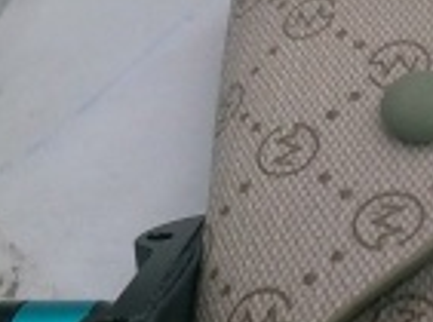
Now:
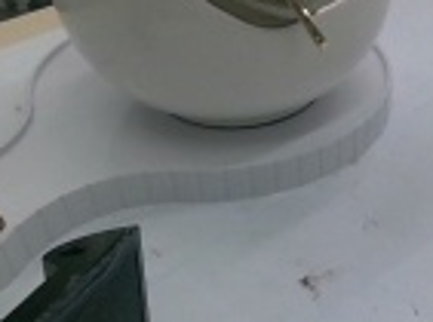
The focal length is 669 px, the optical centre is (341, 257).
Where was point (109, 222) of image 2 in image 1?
out of view
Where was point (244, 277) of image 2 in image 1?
out of view
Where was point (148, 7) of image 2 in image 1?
out of view
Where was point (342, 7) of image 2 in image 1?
out of view
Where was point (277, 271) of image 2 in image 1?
out of view
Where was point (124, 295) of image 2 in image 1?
on the gripper
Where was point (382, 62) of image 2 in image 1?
out of view
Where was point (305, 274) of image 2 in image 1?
out of view
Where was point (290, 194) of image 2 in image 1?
out of view
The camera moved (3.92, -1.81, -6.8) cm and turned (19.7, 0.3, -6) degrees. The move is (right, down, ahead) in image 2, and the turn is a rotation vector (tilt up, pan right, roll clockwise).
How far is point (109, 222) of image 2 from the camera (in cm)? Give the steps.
In image 1: out of view, so can't triangulate
Depth ~ 25.5 cm
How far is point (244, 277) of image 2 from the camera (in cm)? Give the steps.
In image 1: out of view, so can't triangulate
Depth ~ 23.5 cm
